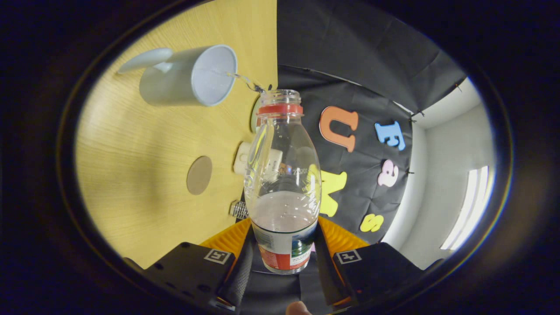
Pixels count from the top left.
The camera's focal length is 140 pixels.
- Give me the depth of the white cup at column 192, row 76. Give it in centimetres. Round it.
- Estimated at 8 cm.
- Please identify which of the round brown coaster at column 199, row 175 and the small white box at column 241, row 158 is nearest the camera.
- The round brown coaster is nearer the lens.
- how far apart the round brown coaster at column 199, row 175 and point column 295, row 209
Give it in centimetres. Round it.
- Estimated: 35 cm.
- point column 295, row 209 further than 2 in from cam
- yes
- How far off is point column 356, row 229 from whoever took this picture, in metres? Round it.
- 0.92 m or so.
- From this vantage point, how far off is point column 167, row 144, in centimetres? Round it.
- Looks like 21 cm.
